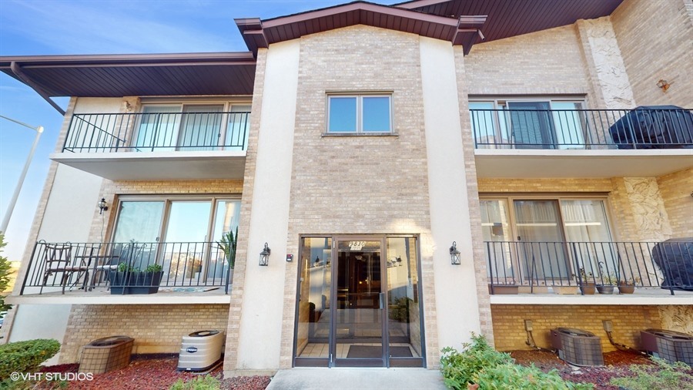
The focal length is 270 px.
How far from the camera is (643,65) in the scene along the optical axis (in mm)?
7551

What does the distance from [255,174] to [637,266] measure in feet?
28.7

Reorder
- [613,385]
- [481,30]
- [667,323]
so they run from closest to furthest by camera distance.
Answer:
1. [613,385]
2. [667,323]
3. [481,30]

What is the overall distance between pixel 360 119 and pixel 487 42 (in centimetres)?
558

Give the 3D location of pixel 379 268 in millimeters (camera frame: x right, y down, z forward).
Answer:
(649, 1458, 5434)

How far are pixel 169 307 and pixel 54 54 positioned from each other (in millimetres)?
6827

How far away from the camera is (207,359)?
17.8ft

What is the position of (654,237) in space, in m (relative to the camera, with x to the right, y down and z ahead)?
(7.46, 1.02, 6.65)

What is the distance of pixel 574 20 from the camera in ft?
28.0

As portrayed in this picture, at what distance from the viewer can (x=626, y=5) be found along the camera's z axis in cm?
805

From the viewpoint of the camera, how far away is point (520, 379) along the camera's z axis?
3.21 m

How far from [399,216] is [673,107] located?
7.04m

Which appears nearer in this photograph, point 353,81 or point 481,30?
point 353,81

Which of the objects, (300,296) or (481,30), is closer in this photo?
(300,296)

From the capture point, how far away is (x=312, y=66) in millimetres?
6570

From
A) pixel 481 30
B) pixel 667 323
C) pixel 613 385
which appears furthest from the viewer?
pixel 481 30

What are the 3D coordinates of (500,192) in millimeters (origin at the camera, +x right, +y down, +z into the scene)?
(4096, -72, 7270)

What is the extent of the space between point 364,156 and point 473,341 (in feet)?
13.5

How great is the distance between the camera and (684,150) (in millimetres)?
5852

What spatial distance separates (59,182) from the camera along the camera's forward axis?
23.8 feet

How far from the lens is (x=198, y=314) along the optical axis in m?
6.58

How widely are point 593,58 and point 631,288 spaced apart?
6596 mm
